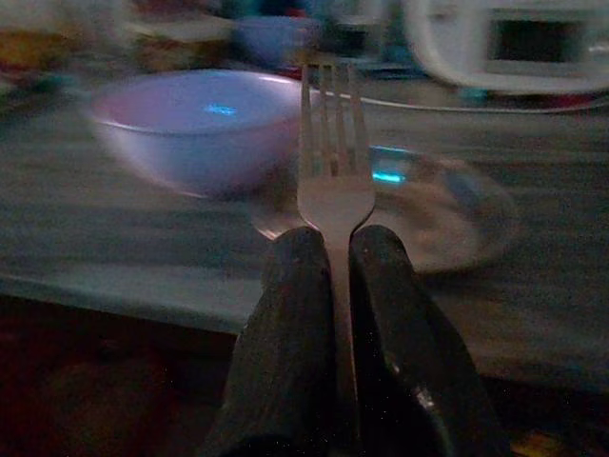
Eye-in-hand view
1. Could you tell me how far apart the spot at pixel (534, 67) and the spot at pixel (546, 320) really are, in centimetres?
38.2 cm.
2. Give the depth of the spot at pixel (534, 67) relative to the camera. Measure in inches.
17.7 in.
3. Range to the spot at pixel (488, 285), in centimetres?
20.3 cm.
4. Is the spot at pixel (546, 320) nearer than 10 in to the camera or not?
Yes.
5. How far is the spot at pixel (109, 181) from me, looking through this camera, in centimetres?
31.2 cm.
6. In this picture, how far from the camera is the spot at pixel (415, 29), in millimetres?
483 mm.
